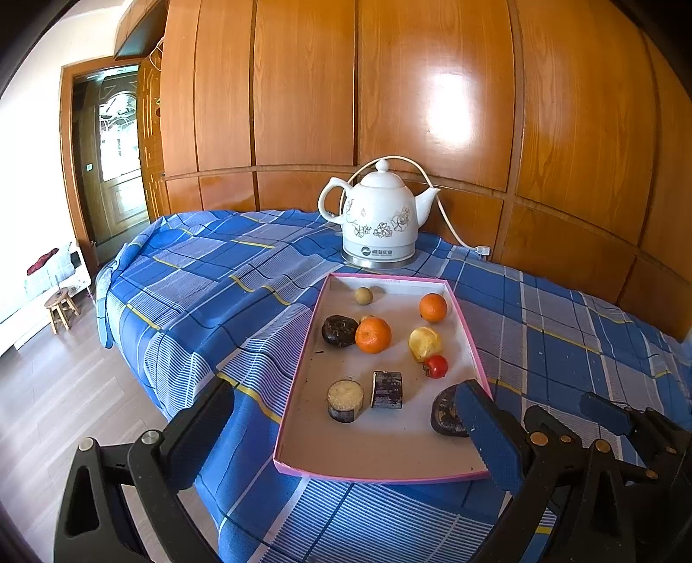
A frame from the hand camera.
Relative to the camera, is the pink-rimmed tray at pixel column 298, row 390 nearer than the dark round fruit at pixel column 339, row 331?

Yes

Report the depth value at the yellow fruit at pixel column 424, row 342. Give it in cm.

28.9

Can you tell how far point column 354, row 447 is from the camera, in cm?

20.9

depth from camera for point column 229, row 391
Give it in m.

0.099

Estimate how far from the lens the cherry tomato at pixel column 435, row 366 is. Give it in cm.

26.3

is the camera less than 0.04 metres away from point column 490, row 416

No

